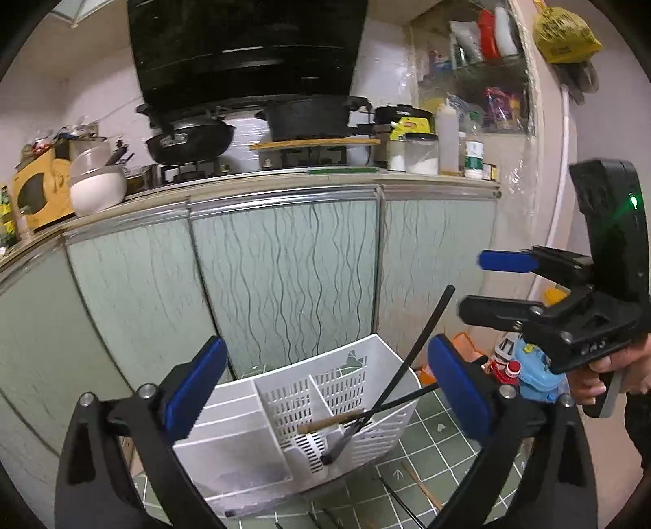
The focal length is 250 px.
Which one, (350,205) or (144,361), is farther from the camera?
(144,361)

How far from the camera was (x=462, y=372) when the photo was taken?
77mm

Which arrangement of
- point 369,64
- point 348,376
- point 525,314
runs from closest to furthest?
1. point 525,314
2. point 348,376
3. point 369,64

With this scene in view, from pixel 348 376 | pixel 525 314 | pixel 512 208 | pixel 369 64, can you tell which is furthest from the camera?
pixel 369 64

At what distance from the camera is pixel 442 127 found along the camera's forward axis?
0.619 m

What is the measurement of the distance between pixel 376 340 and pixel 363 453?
0.422ft

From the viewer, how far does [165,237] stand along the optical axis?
500 mm

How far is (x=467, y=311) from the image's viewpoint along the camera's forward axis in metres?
0.126

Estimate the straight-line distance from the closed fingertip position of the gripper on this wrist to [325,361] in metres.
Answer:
0.122

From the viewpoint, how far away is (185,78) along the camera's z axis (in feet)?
2.108

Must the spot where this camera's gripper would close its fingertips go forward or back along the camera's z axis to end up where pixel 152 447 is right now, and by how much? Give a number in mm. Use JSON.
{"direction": "back", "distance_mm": 89}

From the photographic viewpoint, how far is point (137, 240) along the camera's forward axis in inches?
18.96

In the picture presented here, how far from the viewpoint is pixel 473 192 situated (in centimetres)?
62.0

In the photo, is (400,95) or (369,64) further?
(400,95)

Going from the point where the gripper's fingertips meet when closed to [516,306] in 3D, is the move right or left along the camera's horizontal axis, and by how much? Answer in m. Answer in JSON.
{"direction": "right", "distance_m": 0.103}

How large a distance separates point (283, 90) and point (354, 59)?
0.318 meters

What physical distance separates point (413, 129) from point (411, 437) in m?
0.909

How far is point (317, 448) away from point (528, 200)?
0.762 m

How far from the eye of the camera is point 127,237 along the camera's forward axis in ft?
1.544

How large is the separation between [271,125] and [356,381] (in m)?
0.793

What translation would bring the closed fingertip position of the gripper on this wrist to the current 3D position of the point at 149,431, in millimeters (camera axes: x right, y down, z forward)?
(-50, 11, -84)

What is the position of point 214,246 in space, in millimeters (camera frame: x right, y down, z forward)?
(-260, -57, 540)

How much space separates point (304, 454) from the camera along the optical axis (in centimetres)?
16.4

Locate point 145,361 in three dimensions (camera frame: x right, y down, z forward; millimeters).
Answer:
(-588, 294, 622)

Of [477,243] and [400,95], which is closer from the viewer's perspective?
[477,243]

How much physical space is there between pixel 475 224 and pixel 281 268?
1.935 ft

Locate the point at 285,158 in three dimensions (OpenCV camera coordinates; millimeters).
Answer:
(-137, -382, 786)
